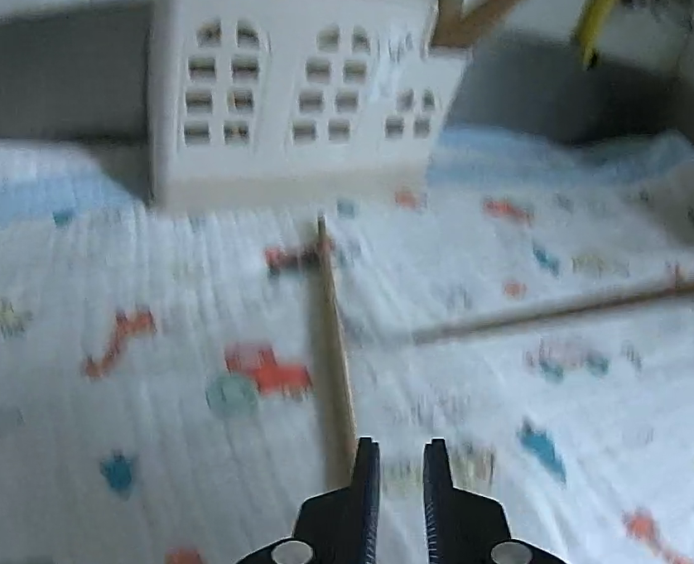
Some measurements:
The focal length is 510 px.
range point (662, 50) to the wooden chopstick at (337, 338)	57 cm
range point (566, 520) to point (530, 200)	27 cm
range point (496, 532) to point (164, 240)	24 cm
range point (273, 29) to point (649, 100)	50 cm
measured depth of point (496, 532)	8 cm
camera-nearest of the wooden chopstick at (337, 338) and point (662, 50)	The wooden chopstick at (337, 338)
